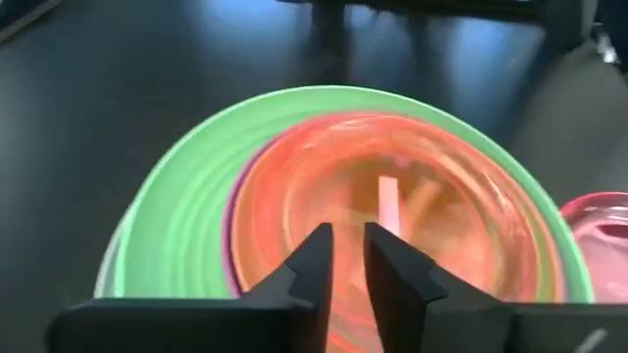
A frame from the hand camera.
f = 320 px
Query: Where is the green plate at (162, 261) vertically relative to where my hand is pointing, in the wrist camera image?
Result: Down 0.047 m.
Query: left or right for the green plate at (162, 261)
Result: Left.
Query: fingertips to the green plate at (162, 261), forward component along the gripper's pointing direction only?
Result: Around 0.052 m.
